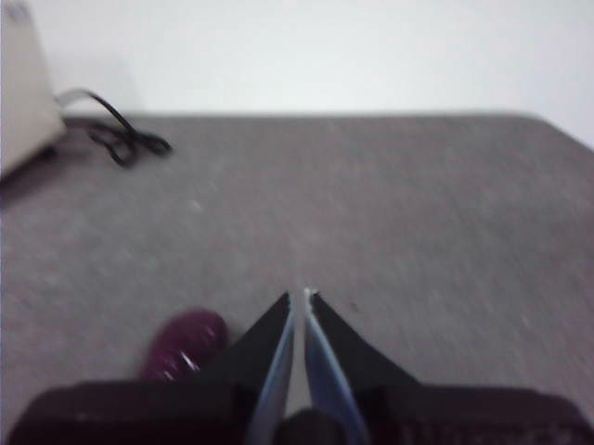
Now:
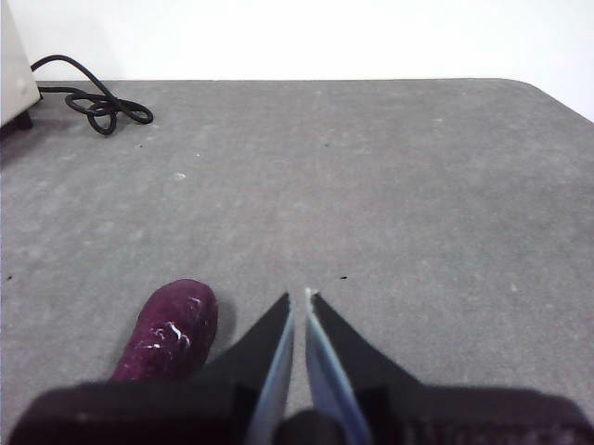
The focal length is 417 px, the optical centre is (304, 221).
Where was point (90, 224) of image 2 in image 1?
[107, 253]
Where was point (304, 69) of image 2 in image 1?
[317, 103]
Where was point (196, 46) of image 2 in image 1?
[213, 82]
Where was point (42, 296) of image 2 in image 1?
[58, 323]
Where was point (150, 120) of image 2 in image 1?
[168, 152]
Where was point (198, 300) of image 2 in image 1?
[210, 331]
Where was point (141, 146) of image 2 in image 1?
[158, 177]
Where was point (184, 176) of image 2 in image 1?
[199, 206]
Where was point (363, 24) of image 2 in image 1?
[374, 60]
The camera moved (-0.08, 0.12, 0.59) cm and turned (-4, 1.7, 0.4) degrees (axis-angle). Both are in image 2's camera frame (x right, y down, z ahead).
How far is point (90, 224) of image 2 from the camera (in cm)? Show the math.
Match in image 1: (107, 253)
Lens distortion: small
Corrected for the turn = (107, 253) rotated by (4, -1.7, -0.4) degrees = (92, 226)
Shift in x = 92 − 90 = 2 px, too small to triangulate
Depth by eye ≈ 37.4 cm
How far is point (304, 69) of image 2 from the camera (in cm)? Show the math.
Match in image 1: (317, 103)
Lens distortion: small
Corrected for the turn = (317, 103) rotated by (4, -1.7, -0.4) degrees = (304, 71)
Shift in y = 71 − 69 = 2 px, too small to triangulate
Depth by eye ≈ 75.1 cm
